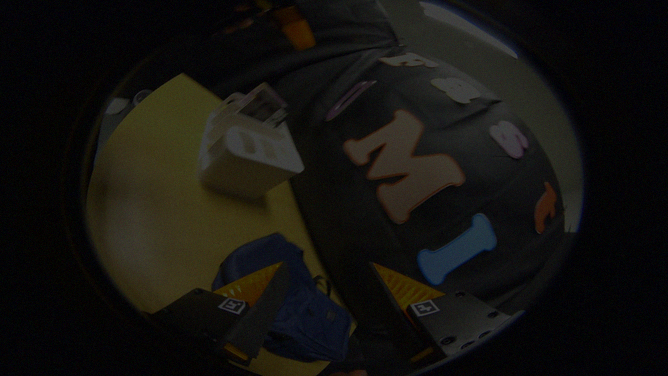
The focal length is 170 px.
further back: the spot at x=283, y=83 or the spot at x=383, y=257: spot at x=283, y=83
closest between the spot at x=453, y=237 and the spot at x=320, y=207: spot at x=453, y=237
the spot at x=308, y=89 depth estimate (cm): 77
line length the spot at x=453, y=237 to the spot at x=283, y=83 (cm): 136
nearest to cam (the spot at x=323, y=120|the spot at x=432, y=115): spot at x=432, y=115
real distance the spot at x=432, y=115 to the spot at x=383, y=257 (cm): 62
